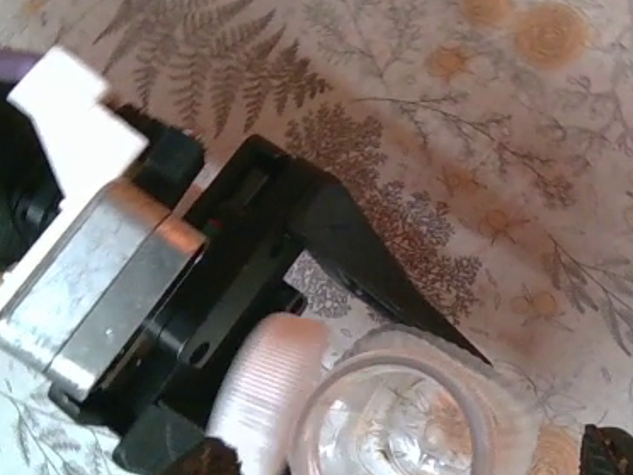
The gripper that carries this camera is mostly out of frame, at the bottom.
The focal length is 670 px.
<question>how far ahead of the gripper tips is the white ribbed cap along its axis
Use mm.</question>
<answer>32</answer>
<question>Figure out whether the white ribbed cap lies left or right of the hand.</question>
<answer>left</answer>
